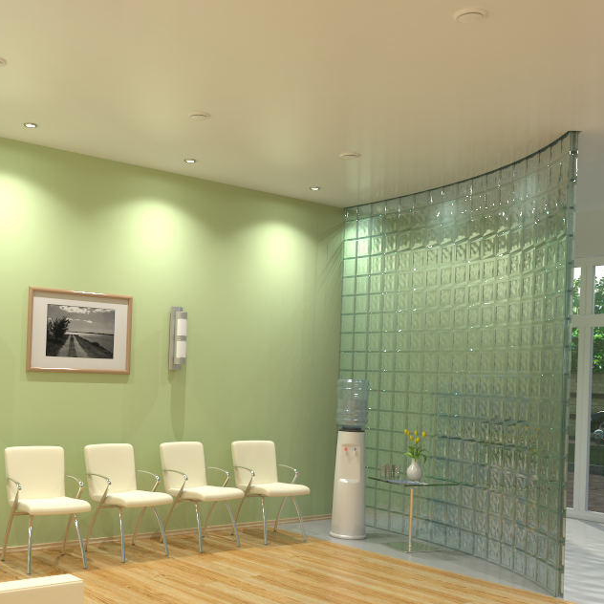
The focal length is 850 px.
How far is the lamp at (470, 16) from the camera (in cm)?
422.6
